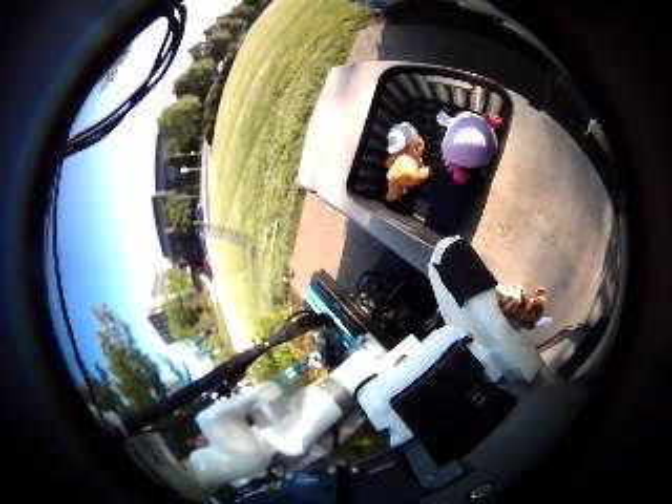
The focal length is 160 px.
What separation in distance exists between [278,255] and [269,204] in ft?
2.545

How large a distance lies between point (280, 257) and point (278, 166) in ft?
4.194

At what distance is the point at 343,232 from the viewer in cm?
135.0

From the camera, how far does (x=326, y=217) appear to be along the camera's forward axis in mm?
1464

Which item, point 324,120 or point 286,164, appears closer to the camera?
point 324,120

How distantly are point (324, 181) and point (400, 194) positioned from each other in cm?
36.3

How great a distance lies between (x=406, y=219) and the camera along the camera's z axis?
0.370m

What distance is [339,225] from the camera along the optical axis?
4.487ft

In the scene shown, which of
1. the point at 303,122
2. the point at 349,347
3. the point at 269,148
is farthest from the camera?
the point at 269,148

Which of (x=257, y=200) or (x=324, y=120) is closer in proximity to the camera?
(x=324, y=120)

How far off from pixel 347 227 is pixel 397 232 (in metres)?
0.843

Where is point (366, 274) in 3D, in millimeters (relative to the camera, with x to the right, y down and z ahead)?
(160, 128, 771)

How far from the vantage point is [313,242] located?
1.672 m

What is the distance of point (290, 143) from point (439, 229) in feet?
6.258

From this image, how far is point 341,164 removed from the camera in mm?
555

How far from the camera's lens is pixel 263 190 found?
236.3 cm

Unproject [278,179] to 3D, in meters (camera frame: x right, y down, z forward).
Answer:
(-0.746, -0.919, 1.968)

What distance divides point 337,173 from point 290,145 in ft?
4.888

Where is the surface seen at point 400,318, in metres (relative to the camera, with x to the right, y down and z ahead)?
(0.243, 0.259, 0.533)

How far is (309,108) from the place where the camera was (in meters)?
1.304

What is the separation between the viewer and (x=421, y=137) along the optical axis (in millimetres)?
340

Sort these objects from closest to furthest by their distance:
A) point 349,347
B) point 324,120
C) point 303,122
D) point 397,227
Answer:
point 397,227
point 349,347
point 324,120
point 303,122

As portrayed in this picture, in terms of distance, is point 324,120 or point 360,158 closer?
point 360,158
